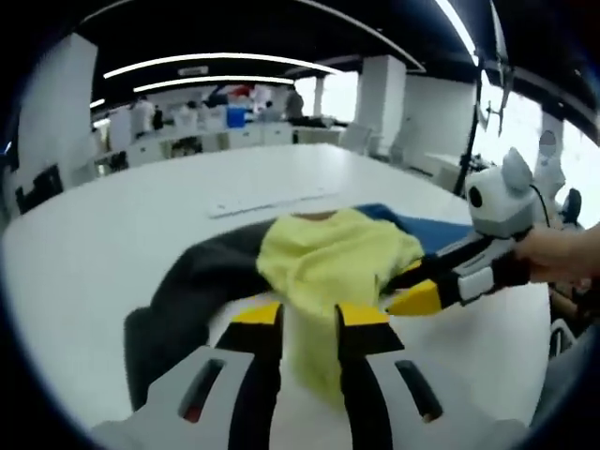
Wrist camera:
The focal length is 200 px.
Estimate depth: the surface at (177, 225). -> Approximately 285 mm.
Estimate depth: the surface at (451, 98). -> Approximately 2830 mm.
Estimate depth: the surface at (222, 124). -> Approximately 1925 mm.
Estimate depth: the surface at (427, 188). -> Approximately 592 mm.
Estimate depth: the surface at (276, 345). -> Approximately 69 mm.
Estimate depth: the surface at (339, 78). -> Approximately 4475 mm.
